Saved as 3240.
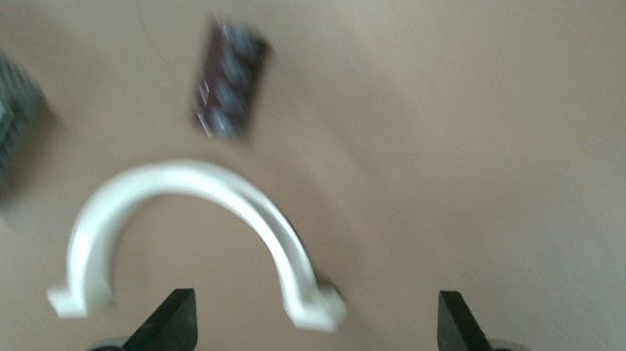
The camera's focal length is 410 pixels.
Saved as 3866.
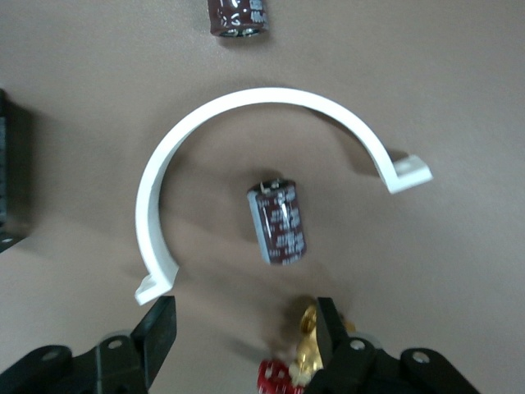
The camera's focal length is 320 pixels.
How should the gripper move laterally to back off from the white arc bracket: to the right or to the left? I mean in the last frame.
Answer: left
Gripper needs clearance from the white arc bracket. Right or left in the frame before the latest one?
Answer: right
